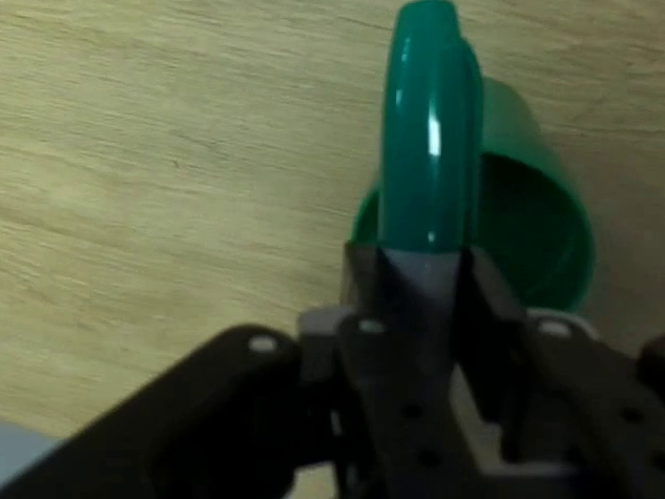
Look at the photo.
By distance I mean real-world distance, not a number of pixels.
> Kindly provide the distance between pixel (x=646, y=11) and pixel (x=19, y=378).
About 0.379 m.
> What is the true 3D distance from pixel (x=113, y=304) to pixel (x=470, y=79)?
About 0.301 m.
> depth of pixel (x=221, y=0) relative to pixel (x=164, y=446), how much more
Pixel (x=221, y=0) sits 0.232 m further back.
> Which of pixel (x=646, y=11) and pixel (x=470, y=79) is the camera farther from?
Pixel (x=646, y=11) sits farther back.
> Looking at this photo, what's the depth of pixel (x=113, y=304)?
Somewhere near 0.412 m.
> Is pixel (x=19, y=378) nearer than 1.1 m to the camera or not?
yes
